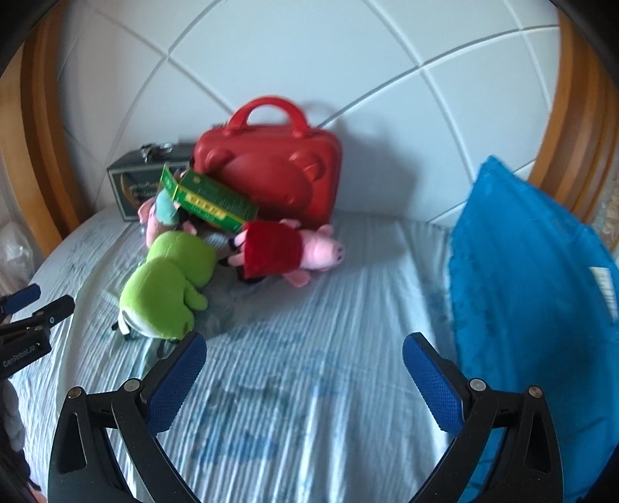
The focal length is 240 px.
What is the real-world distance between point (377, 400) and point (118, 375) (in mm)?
418

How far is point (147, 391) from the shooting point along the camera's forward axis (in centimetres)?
5.9

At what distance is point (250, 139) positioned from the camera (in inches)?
15.01

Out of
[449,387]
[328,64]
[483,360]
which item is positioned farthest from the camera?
[328,64]

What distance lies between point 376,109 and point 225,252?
18.08 inches

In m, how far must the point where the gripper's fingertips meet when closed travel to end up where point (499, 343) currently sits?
0.244

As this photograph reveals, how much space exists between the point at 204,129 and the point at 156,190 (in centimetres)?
19.1

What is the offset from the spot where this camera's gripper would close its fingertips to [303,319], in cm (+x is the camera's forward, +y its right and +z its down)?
(26.9, -0.3, 5.6)

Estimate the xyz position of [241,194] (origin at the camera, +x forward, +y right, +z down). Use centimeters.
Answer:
(43.1, -12.1, -13.3)

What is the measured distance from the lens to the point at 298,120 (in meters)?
0.373

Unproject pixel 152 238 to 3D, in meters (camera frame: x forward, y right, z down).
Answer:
(0.448, -0.338, -0.058)

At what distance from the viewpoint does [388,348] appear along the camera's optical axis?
1.204 ft

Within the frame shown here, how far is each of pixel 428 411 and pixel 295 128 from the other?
1.737ft

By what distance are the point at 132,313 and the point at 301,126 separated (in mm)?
415

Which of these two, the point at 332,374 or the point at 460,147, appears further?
the point at 460,147

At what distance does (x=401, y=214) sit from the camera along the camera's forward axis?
64.6 cm

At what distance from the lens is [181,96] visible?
16.30 inches

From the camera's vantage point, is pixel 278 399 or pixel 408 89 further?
pixel 408 89

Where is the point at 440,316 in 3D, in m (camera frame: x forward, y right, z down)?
(0.416, 0.270, 0.104)

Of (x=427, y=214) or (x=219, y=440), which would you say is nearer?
(x=219, y=440)

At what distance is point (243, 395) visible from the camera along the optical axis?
0.296 metres

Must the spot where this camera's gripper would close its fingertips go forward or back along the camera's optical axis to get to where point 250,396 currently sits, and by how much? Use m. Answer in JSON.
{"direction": "forward", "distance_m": 0.167}

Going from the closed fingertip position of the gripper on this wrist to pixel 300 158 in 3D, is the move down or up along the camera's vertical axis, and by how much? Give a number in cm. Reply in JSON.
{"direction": "up", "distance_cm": 22.4}

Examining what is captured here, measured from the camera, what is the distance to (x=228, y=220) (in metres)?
0.406

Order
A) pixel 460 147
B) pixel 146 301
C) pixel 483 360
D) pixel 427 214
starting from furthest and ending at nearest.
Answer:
pixel 427 214, pixel 460 147, pixel 146 301, pixel 483 360

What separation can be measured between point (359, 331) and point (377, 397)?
4.65 inches

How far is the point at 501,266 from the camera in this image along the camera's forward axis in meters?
0.232
